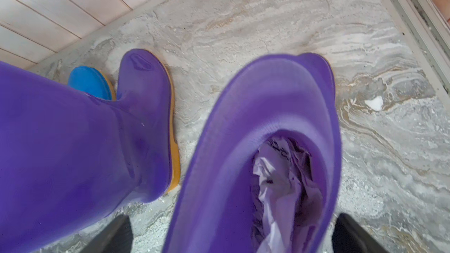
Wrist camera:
[INFO] fingertip-to-purple boot seen at (36,155) lateral offset (inches; use signs: + is right): -6
[INFO] forward reach from the fingertips to the purple boot seen at (36,155) (inches): 3
